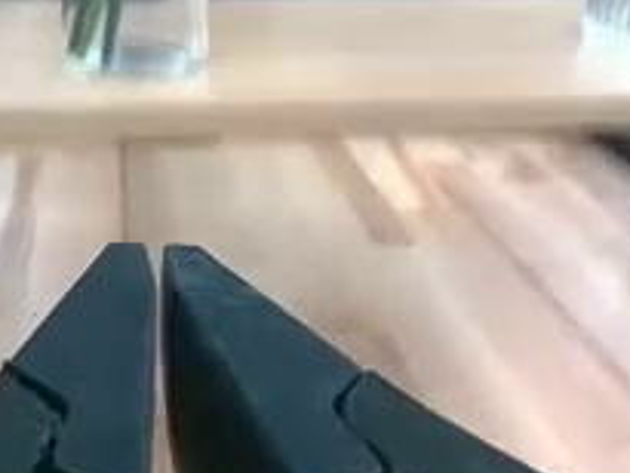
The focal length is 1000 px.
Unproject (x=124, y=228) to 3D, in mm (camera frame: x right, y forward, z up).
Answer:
(-112, 585, 4)

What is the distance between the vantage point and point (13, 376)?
7.3 cm

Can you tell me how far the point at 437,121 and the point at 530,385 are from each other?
0.163 m

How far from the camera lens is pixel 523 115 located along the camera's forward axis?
370mm

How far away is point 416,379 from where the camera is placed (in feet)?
1.551

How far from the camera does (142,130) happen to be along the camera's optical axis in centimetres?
33.5

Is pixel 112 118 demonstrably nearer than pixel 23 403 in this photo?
No

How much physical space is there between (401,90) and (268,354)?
29.8 cm

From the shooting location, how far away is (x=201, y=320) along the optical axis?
87mm

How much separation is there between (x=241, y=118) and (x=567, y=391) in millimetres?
214

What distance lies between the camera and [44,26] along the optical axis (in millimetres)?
435

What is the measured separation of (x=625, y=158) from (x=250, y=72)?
17.76 inches

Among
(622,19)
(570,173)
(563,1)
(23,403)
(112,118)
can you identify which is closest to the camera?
(23,403)

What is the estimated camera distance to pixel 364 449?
0.223 ft

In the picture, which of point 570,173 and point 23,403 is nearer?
point 23,403

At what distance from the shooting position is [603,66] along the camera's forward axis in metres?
0.418

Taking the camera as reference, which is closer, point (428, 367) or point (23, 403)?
point (23, 403)

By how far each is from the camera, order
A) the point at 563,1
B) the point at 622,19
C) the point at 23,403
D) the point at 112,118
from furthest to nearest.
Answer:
the point at 563,1 → the point at 622,19 → the point at 112,118 → the point at 23,403

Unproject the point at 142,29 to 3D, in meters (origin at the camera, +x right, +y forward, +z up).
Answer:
(-0.063, 0.362, 0.076)

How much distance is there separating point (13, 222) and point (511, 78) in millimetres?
317

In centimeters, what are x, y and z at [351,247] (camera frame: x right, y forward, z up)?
(1.8, 59.1, -0.5)

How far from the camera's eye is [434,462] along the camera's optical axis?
0.067 m
